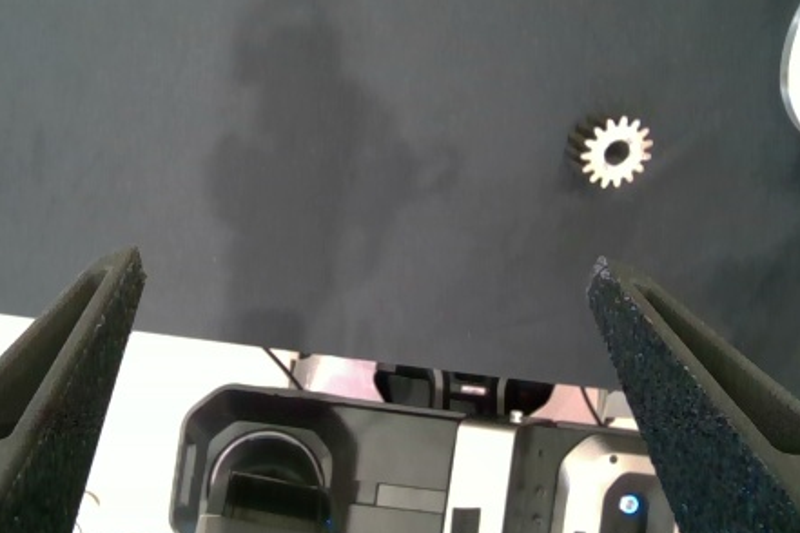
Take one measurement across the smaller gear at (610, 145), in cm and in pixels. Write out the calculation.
Actual span ~ 4.0 cm
Opposite edges: (607, 122), (617, 187)
Apparent span = sqrt((617 - 607)**2 + (187 - 122)**2) = 66 px
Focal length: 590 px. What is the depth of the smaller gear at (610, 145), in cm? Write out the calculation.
Depth = focal length * actual span / apparent span = 590 * 4.0 / 66 = 35.8 cm
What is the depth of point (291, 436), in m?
0.47
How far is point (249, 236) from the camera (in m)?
0.39
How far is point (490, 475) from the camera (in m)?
0.50
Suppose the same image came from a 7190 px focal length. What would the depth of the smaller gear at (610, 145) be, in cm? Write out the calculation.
Depth = focal length * actual span / apparent span = 7190 * 4.0 / 66 = 435.8 cm
